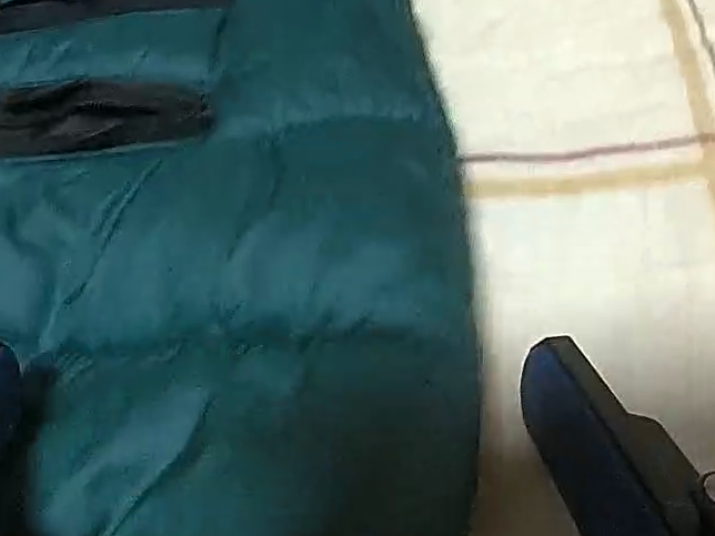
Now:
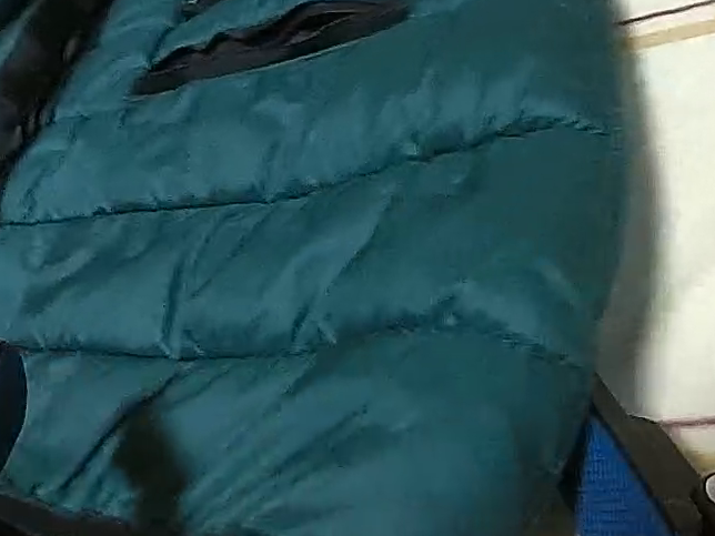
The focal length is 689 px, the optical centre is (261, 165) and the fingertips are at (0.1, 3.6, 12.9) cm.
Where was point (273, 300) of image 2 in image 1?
[57, 518]
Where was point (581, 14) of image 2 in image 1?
[430, 180]
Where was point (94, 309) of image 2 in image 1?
out of view
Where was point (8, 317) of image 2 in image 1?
out of view
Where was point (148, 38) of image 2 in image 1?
out of view
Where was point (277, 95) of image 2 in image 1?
[51, 207]
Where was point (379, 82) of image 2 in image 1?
[181, 226]
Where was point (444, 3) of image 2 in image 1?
[261, 125]
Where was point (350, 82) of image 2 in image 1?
[144, 215]
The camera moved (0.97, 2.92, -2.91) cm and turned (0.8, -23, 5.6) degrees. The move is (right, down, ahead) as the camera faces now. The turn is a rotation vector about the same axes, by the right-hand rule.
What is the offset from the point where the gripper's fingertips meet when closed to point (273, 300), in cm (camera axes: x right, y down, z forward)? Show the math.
Match in image 1: (57, 518)
Lens distortion: too large to triangulate
Depth ≈ 13.0 cm
Right of the camera = (x − centre x) × depth ÷ focal length = (273 − 261) × 13.0 ÷ 689 = 0.2 cm
Down from the camera = (y − centre y) × depth ÷ focal length = (300 − 165) × 13.0 ÷ 689 = 2.5 cm
Offset = (right, down, depth) − fingertips = (0.2, 2.5, 13.0) − (0.1, 3.6, 12.9) = (0.1, -1.1, 0.1) cm
Between the fingers? yes
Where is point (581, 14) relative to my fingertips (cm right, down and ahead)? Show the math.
Match in image 1: (430, 180)
Lens distortion: too large to triangulate
Depth ≈ 12.9 cm
Right of the camera ≈ 6.6 cm
Down from the camera ≈ -3.1 cm
Offset = (right, down, depth) − fingertips = (6.6, -3.1, 12.9) − (0.1, 3.6, 12.9) = (6.5, -6.7, 0.0) cm
Between the fingers? no
